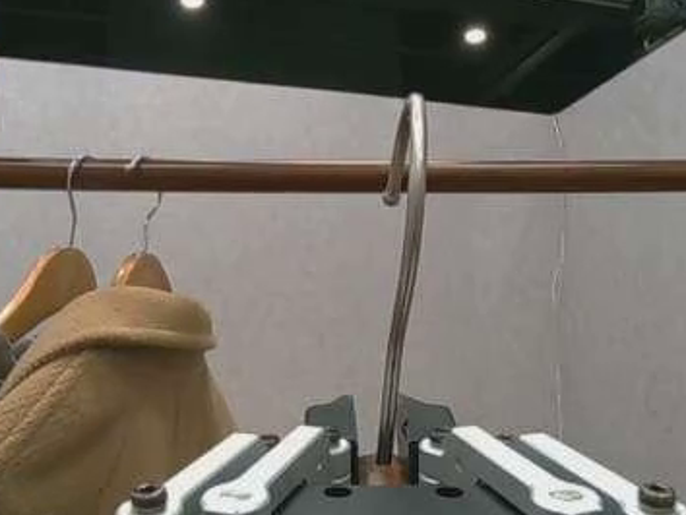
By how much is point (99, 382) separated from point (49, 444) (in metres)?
0.057

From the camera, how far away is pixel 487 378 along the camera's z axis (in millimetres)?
2431

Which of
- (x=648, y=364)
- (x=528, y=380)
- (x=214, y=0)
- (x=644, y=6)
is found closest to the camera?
(x=648, y=364)

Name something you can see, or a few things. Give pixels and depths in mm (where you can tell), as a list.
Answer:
- hook (405, 242)
- bar (657, 175): 551 mm

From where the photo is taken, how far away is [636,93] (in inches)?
88.36

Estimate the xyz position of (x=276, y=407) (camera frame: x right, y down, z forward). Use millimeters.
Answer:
(-197, 442, 2245)

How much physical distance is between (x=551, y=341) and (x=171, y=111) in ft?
4.690

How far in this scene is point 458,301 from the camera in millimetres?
2453

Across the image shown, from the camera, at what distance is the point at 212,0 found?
5.083 m

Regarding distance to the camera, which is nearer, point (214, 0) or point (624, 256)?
point (624, 256)

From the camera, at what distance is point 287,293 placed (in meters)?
2.309

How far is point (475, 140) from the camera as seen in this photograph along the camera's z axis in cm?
258.0

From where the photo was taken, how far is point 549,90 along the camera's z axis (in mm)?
5919

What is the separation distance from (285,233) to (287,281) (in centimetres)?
15.1

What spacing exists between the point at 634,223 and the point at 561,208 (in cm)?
39.4

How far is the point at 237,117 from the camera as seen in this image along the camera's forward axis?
2381 mm

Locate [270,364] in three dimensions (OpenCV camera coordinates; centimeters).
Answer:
(-21.6, 31.8, 226.1)
